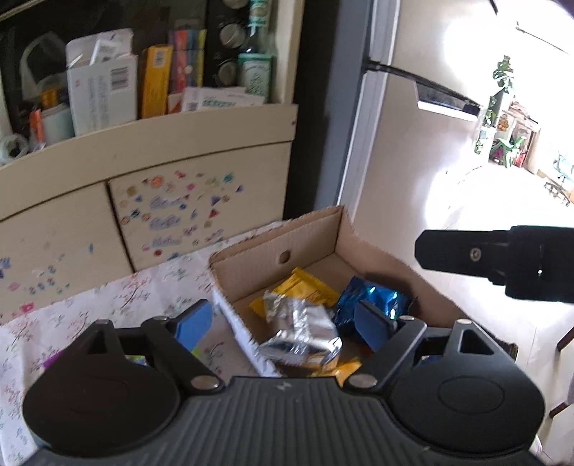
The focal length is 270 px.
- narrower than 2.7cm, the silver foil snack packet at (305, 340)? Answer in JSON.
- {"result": false}
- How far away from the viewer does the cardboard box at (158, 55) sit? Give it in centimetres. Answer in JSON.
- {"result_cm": 22.8}
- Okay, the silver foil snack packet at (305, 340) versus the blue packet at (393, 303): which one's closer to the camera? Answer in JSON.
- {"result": "silver foil snack packet"}
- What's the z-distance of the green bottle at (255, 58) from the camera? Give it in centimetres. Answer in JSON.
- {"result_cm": 31.2}
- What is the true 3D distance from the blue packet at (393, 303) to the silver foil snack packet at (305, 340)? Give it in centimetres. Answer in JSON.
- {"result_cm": 11.3}
